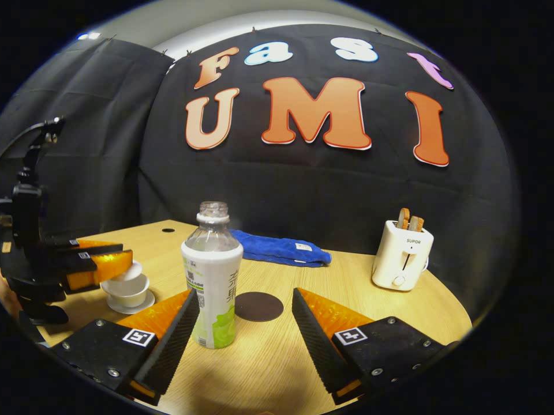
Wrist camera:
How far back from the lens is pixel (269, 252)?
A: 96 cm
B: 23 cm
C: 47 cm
C
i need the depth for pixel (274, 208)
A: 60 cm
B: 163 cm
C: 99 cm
A
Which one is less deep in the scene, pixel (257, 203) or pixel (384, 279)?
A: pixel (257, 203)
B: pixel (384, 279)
B
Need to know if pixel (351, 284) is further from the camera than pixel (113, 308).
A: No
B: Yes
B
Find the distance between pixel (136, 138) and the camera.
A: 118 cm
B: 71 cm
B
